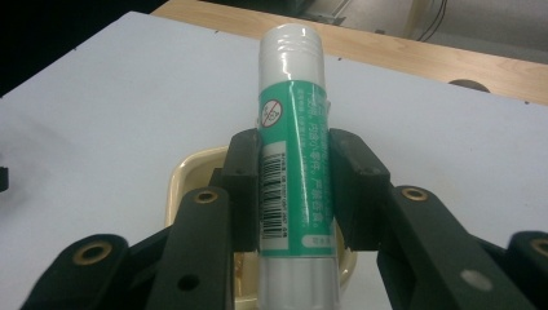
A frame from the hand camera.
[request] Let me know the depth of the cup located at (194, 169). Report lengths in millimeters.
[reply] Maybe 152 mm.
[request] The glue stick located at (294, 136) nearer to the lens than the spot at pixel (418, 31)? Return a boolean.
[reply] True
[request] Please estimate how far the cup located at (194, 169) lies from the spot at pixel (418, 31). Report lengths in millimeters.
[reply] Straight line: 1609 mm.
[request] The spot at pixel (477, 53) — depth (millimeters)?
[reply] 367 mm, roughly.
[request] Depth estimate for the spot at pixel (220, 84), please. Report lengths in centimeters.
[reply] Close to 35.6 cm.
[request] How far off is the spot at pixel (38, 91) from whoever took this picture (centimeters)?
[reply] Looks like 39.2 cm.
